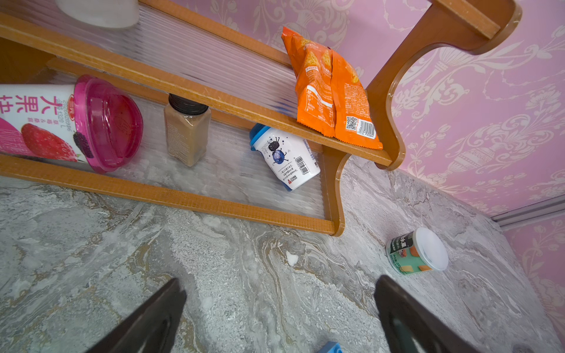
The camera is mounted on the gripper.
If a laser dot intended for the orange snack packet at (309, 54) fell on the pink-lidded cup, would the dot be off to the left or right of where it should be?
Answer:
Left
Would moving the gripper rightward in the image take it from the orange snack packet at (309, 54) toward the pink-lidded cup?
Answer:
No
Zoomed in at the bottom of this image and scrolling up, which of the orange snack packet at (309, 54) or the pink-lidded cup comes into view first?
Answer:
The pink-lidded cup
